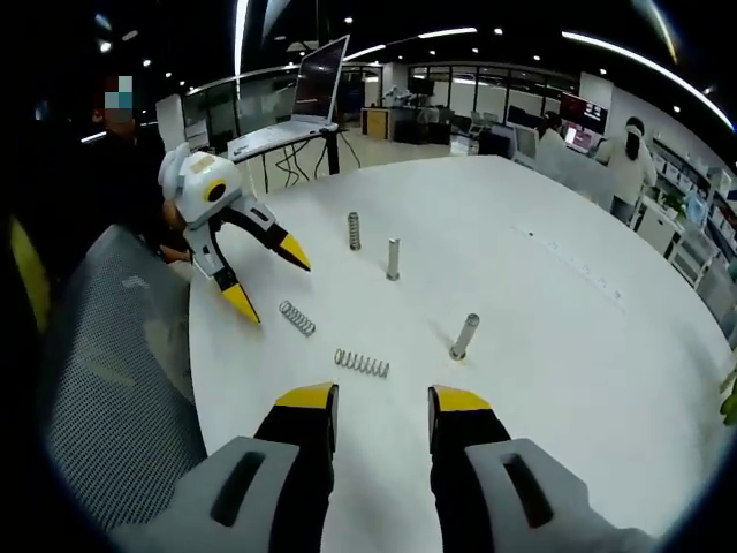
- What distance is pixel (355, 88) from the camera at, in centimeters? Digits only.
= 444.2
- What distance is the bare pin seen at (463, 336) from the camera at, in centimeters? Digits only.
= 20.4
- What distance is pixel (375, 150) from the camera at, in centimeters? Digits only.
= 377.8
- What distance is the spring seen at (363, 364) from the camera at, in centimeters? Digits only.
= 21.8
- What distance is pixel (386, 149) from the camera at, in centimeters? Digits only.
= 386.4
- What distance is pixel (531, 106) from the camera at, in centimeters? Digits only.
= 365.4
